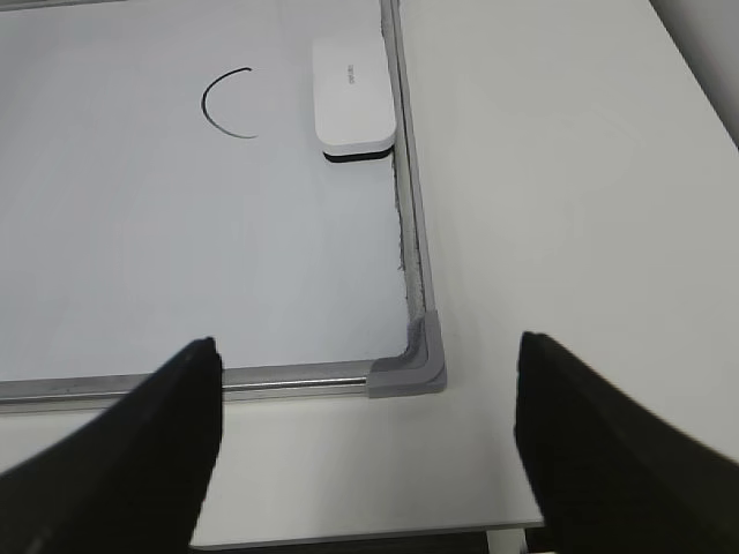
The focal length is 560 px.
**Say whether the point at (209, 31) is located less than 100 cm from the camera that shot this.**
Yes

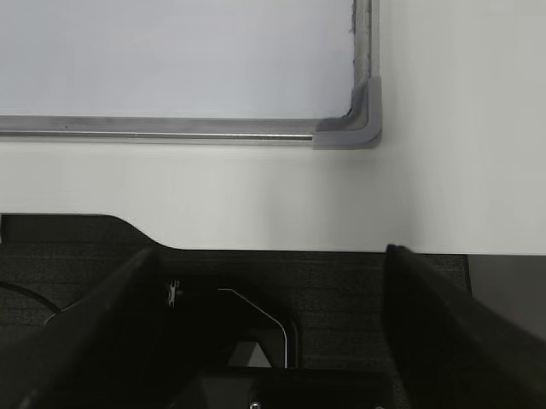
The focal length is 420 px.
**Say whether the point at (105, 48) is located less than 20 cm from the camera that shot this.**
No

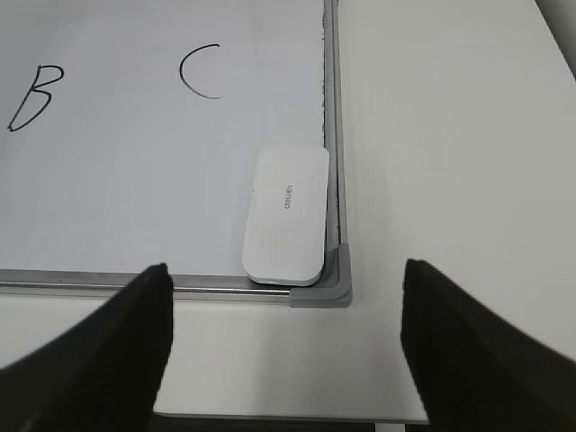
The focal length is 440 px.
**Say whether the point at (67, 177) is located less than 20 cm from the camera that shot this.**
No

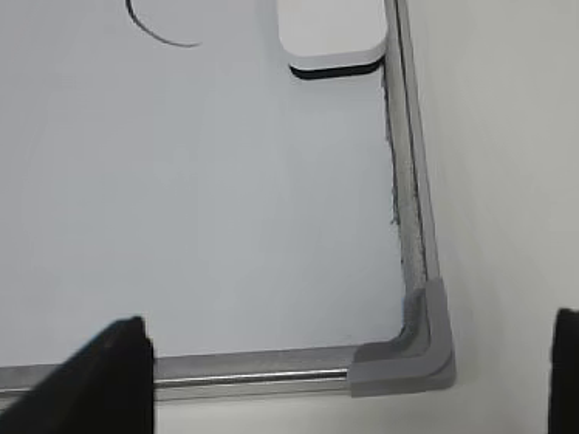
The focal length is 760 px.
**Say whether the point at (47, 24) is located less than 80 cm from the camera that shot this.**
Yes

